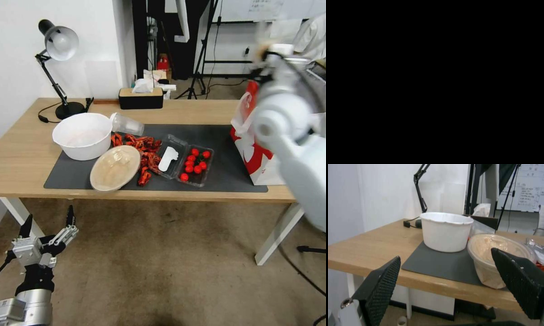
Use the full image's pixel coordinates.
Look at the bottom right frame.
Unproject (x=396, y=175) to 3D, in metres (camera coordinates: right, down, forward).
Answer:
(-0.313, -0.425, 0.875)

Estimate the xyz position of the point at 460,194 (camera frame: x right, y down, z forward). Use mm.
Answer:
(174, -277, 780)

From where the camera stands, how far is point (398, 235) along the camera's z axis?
0.570 metres

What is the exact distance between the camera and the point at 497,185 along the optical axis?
3.927 ft

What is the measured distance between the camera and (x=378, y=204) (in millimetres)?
965

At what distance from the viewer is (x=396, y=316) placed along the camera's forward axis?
111.0cm

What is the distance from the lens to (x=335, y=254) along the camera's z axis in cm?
36.9

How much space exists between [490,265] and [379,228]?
0.614 meters

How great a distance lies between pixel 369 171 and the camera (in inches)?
35.86

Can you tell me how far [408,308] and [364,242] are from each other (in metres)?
0.791

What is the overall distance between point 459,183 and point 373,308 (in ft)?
2.659

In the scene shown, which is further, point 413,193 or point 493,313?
point 493,313

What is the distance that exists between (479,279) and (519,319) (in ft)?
4.330

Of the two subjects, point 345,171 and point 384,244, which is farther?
point 345,171

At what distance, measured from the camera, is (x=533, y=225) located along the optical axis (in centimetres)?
247.7

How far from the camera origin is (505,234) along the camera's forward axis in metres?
0.752

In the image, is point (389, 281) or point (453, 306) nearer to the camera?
point (389, 281)
